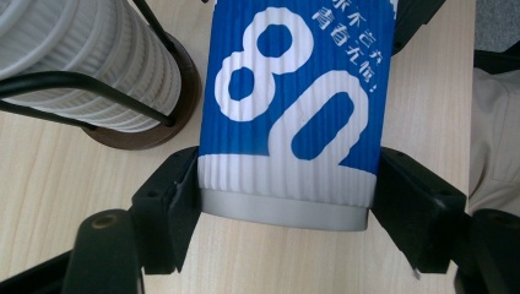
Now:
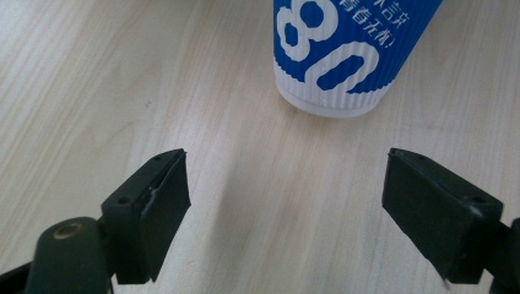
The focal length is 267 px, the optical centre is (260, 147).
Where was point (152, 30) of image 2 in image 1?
hidden
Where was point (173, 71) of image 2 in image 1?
hidden
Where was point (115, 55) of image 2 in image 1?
hidden
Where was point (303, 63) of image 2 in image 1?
moved
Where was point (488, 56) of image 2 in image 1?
[423, 152]
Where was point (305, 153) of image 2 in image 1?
[300, 255]
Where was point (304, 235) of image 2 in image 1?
out of view
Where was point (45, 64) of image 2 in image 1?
hidden
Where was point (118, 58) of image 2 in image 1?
hidden
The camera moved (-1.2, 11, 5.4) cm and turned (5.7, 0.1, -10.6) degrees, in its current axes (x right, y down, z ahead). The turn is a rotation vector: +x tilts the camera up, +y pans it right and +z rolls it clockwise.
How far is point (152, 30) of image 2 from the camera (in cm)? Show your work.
Match in image 1: hidden, so can't triangulate
Estimated depth: about 16.5 cm
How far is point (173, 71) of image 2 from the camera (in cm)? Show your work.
Match in image 1: hidden, so can't triangulate
Estimated depth: about 16.0 cm
